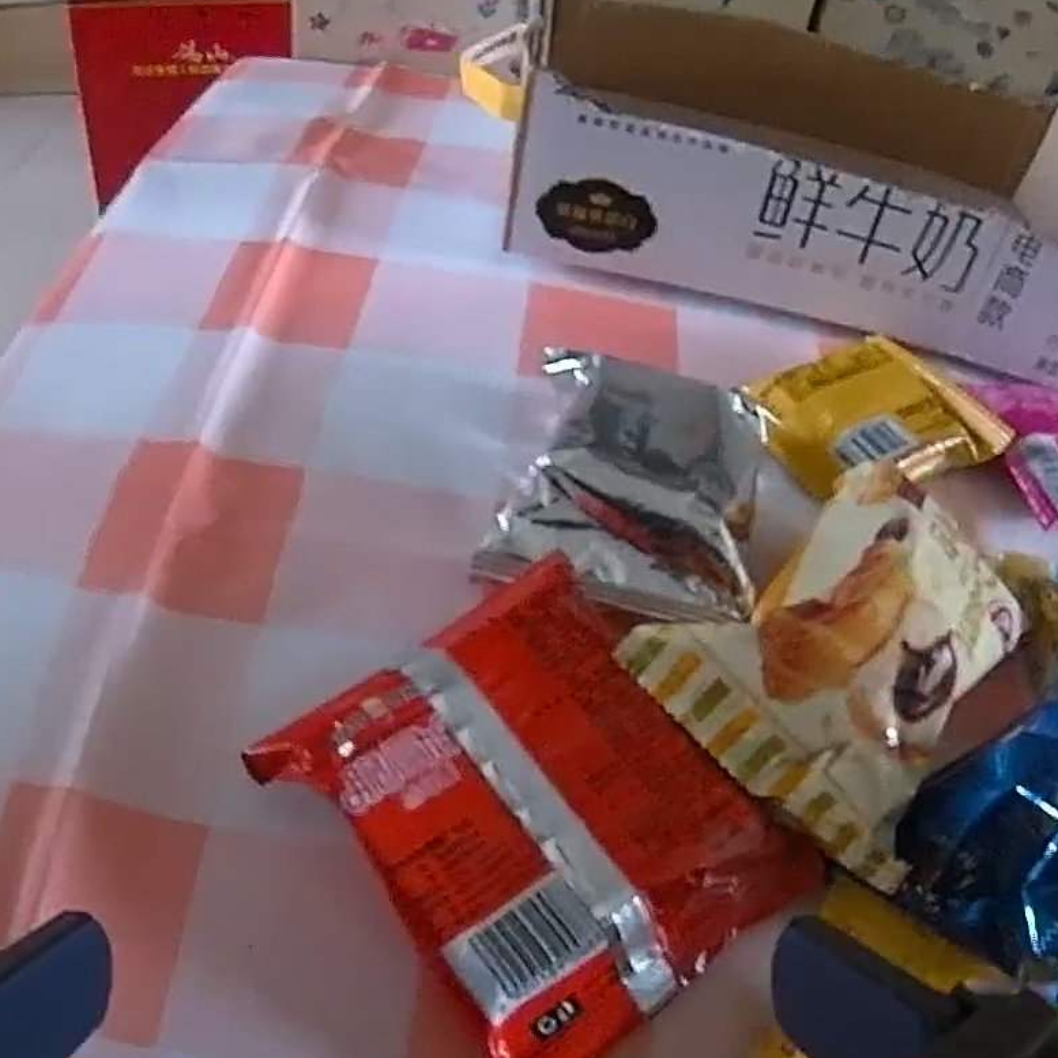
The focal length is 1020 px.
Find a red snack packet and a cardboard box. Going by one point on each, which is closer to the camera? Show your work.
Red snack packet: at (564, 853), depth ≈ 21.1 cm
Cardboard box: at (768, 165), depth ≈ 29.3 cm
Depths: 21.1 < 29.3
Closer: red snack packet
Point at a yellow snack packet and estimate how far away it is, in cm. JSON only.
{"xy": [859, 405], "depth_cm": 30.1}
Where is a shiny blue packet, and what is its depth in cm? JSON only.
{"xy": [1049, 853], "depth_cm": 18.2}
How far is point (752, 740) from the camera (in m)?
0.216
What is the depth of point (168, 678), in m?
0.248
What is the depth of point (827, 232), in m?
0.309
